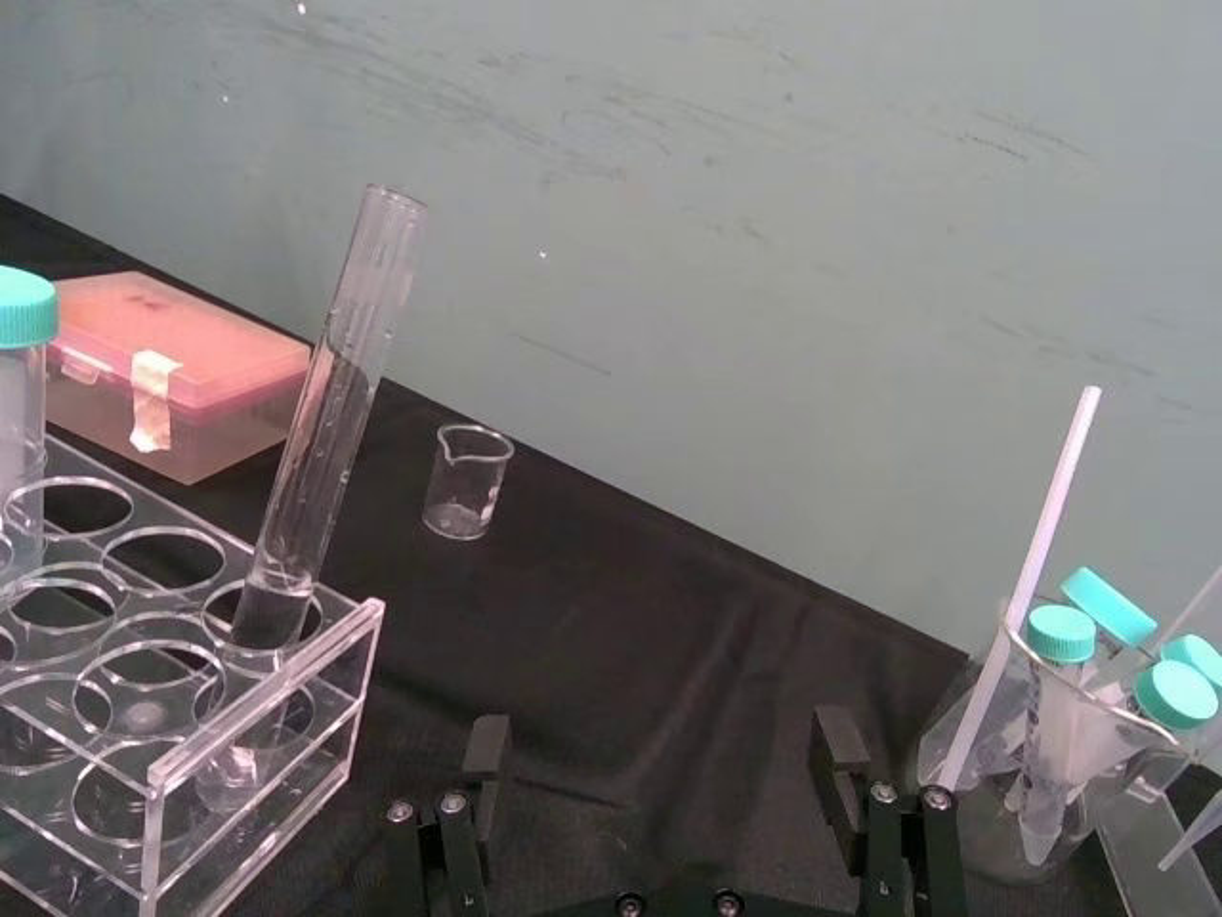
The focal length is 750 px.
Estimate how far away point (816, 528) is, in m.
0.753
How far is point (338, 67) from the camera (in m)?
0.762
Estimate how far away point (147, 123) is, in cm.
86.5
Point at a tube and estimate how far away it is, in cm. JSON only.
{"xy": [379, 268], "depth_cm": 17.0}
